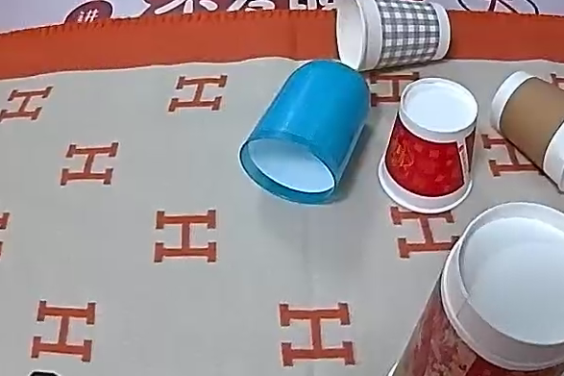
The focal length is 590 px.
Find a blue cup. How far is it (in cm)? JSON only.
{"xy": [301, 144], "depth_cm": 40.3}
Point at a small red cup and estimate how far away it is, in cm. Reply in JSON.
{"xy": [429, 157], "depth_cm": 40.4}
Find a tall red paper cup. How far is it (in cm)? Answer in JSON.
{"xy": [520, 296], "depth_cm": 21.4}
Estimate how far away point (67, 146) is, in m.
0.488
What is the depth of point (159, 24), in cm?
58.7
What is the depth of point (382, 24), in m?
0.484
